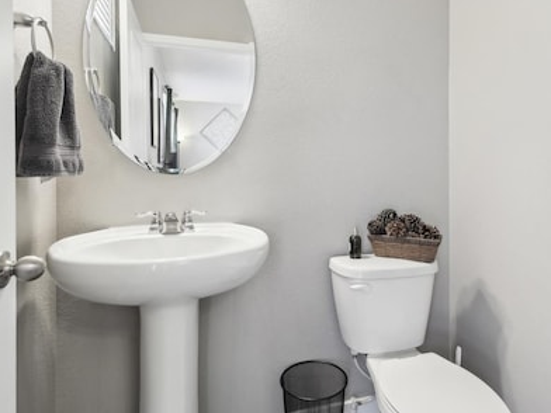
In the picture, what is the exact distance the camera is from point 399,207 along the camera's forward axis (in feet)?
5.93

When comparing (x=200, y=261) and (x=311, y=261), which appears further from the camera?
(x=311, y=261)

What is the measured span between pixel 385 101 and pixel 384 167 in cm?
27

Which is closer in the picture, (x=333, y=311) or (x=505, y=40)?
(x=505, y=40)

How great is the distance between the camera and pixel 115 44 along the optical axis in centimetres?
153

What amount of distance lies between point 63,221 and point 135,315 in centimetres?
40

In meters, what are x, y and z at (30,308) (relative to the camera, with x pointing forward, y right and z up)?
(1.28, -0.65, -0.27)

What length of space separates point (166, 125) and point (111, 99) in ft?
0.64

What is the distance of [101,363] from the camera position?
1.60 metres

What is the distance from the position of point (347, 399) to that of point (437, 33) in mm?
1581

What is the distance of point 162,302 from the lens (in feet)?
4.20

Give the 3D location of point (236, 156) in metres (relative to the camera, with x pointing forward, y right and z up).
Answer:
(1.63, -0.14, 0.19)

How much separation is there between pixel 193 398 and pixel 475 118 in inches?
56.3

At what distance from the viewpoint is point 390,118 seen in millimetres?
1764

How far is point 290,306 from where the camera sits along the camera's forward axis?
1.74m

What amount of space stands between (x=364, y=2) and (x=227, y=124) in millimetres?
754

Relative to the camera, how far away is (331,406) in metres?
1.64

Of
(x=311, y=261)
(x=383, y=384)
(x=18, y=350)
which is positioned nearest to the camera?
(x=18, y=350)

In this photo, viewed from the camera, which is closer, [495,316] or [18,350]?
[18,350]

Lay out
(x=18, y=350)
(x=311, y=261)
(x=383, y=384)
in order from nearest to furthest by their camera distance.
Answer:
1. (x=18, y=350)
2. (x=383, y=384)
3. (x=311, y=261)

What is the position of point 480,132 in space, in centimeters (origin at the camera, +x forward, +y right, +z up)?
(164, 81, 29)

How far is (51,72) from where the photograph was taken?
1068mm

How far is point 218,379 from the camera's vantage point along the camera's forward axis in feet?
5.60
